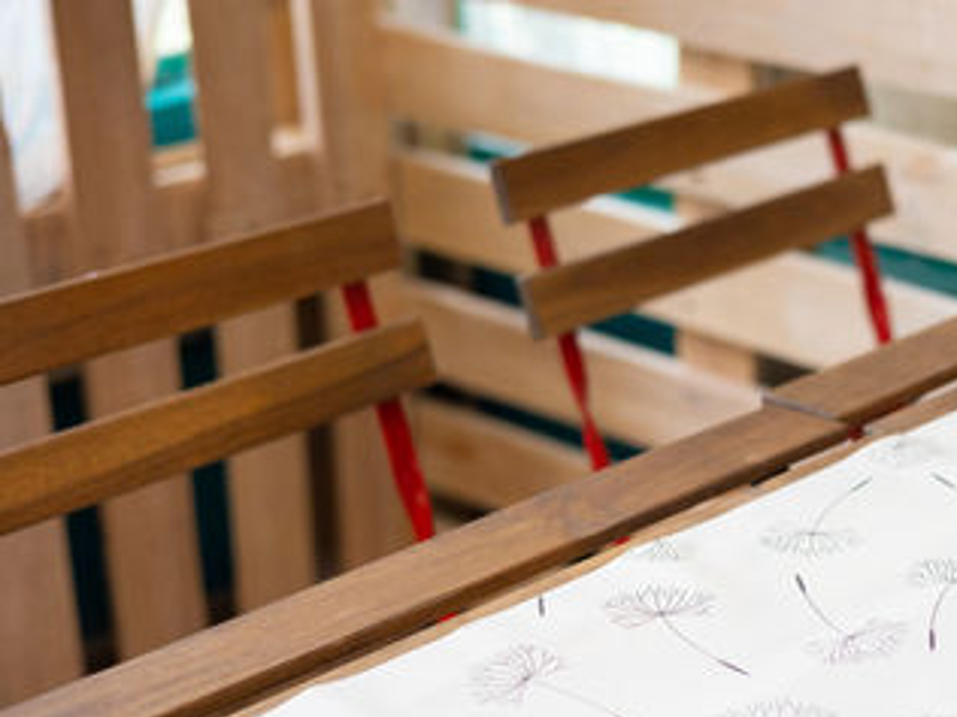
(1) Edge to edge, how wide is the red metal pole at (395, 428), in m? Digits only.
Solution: 0.02
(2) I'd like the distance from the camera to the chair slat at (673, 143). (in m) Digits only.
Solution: 2.46
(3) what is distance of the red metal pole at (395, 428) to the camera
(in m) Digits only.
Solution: 2.21
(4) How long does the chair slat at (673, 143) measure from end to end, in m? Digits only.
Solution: 0.31
